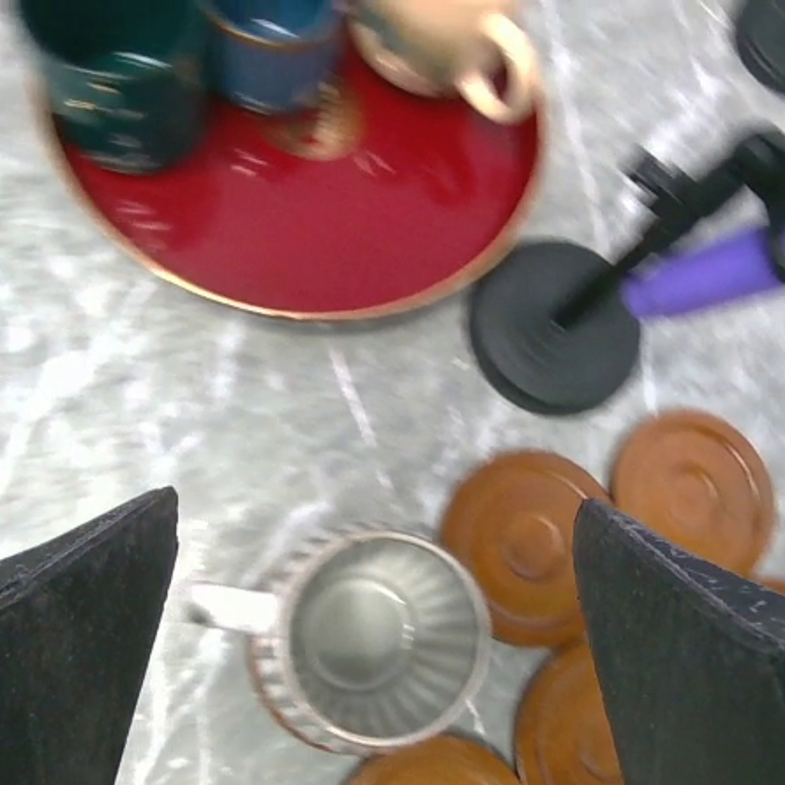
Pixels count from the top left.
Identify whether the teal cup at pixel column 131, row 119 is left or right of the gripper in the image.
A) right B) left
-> B)
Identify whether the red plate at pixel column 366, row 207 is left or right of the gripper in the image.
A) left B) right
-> A)
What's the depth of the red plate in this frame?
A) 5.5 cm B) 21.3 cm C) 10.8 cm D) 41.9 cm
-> D)
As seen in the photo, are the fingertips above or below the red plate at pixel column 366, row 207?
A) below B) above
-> A)
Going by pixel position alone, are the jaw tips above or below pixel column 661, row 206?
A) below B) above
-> A)
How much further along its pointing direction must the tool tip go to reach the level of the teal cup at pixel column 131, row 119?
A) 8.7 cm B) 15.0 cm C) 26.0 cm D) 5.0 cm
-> C)
